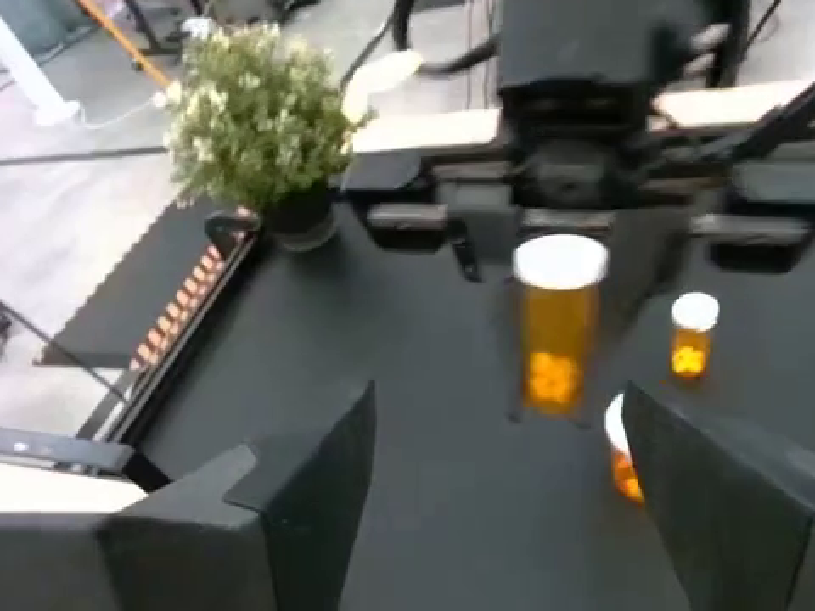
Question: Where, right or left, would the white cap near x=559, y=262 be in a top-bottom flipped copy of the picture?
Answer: Right.

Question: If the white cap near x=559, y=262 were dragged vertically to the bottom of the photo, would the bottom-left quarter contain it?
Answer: No.

